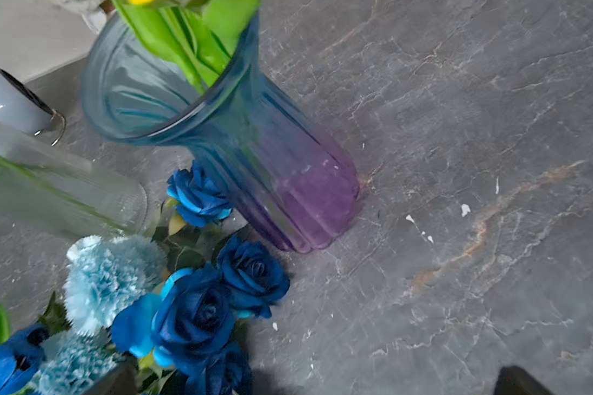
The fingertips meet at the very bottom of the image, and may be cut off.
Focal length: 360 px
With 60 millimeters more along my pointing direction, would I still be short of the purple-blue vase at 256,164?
Yep.

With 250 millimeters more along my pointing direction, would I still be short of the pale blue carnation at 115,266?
Nope.

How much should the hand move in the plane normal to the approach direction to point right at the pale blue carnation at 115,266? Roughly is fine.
172 millimeters left, 109 millimeters down.

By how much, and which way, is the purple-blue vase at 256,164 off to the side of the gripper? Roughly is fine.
44 millimeters left.

